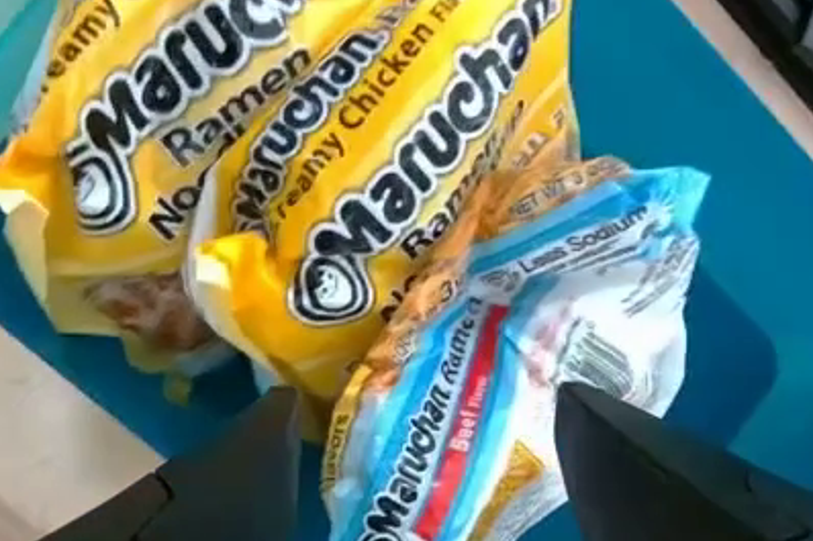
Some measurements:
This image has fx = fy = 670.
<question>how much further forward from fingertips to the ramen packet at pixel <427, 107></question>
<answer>About 6 cm</answer>
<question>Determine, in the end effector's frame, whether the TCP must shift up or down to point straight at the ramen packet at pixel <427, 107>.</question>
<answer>Up</answer>
